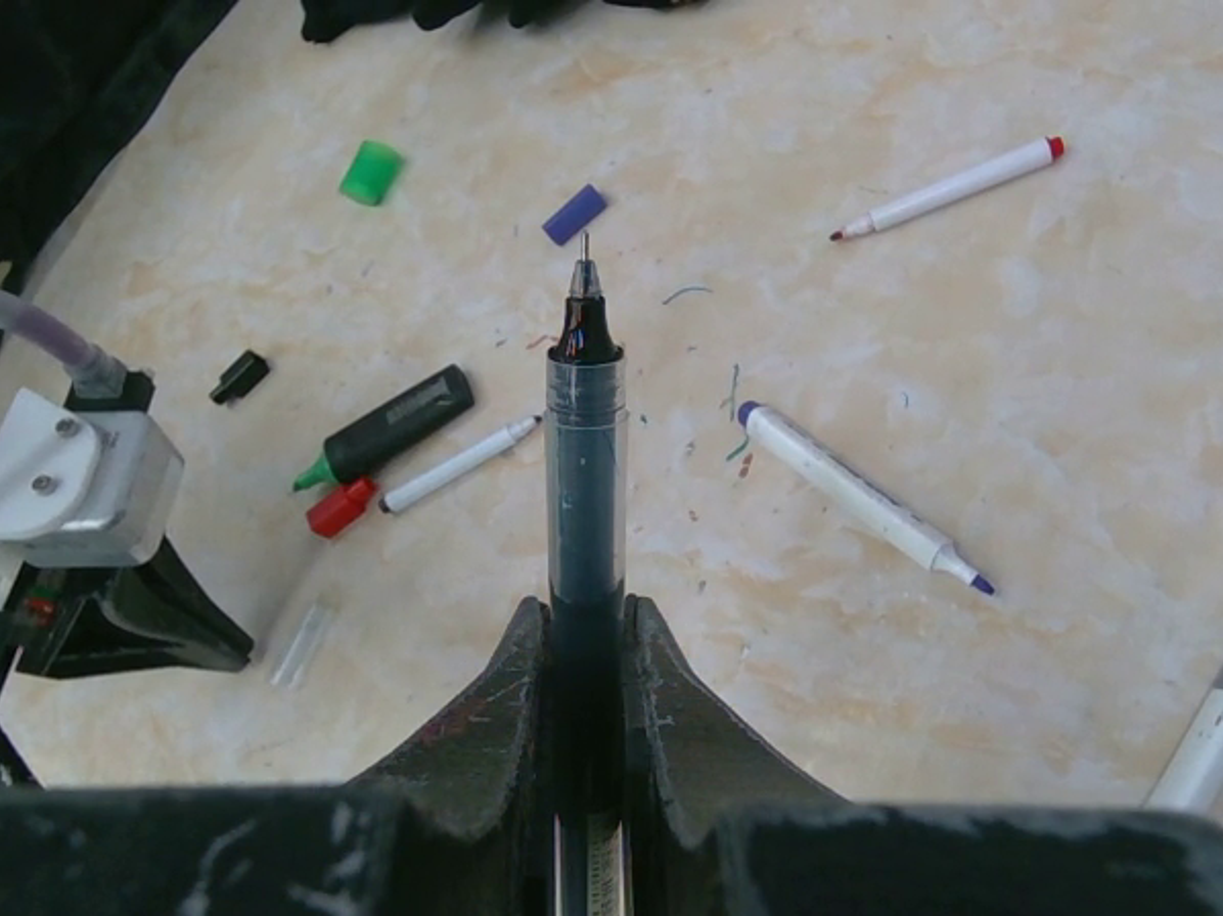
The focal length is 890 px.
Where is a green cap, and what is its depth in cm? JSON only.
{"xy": [377, 162], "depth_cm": 47.5}
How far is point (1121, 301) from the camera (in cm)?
30.2
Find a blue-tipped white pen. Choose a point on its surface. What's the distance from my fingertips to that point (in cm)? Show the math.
Where the fingertips would meet: pixel (598, 619), depth ≈ 14.9 cm
Blue-tipped white pen: pixel (913, 536), depth ≈ 29.7 cm
Ahead = object depth - fingertip depth = 29.7 - 14.9 = 14.8 cm
Right of the fingertips ≈ 10.2 cm
Down from the fingertips ≈ -0.7 cm
Straight-line distance = sqrt(ahead^2 + right^2 + down^2) = sqrt(14.8^2 + 10.2^2 + (-0.7)^2) = 18.0 cm
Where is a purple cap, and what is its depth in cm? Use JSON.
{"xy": [581, 209], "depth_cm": 40.9}
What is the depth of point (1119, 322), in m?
0.300
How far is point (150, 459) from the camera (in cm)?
26.1
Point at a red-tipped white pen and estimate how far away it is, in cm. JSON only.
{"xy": [1039, 152], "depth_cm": 32.4}
